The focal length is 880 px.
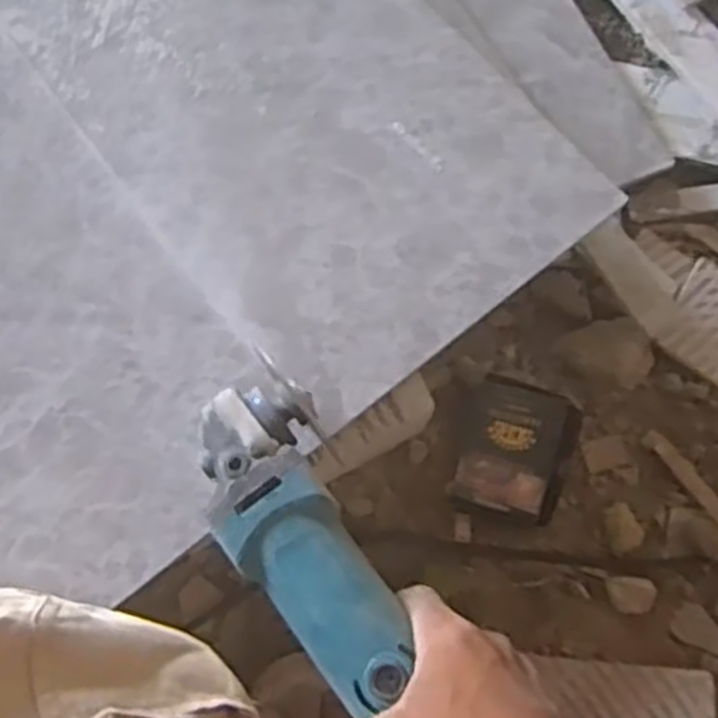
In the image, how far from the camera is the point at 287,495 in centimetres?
47.3

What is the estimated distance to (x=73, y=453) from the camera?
0.547 m

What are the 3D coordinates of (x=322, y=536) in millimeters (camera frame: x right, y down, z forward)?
(-23, 93, 469)

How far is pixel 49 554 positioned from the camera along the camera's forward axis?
53.0 centimetres

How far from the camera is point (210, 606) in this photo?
642 mm

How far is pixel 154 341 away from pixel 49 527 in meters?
0.136

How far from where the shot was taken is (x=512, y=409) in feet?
2.148

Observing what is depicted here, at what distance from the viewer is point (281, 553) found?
1.537 feet

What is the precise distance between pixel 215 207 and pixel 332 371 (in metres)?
0.142

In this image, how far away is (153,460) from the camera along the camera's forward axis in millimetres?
547

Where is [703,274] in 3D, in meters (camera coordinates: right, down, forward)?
(0.262, -0.068, 0.715)

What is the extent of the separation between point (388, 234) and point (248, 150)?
0.380 feet

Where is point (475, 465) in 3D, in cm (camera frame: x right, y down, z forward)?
(7.8, 7.4, 64.4)

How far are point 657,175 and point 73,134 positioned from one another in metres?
0.454

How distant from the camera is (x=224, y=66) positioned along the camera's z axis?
62.2 cm

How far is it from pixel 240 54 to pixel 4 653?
45.0cm

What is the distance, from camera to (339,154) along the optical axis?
1.975 feet
